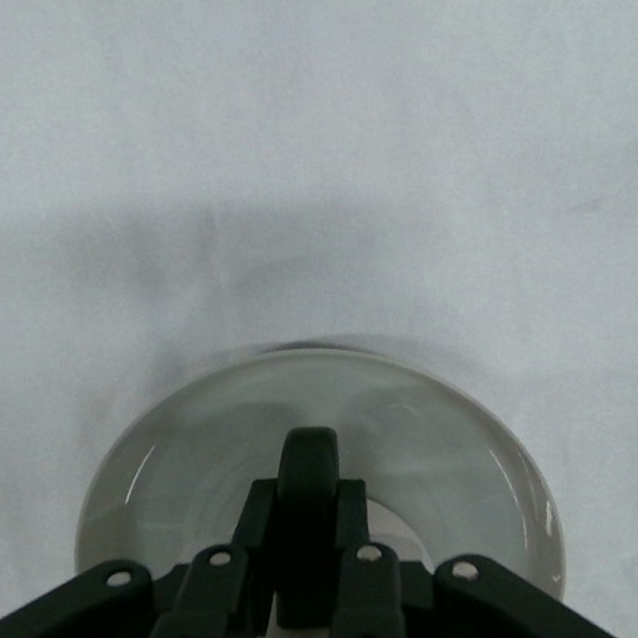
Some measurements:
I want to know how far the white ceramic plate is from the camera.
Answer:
21.1 centimeters.
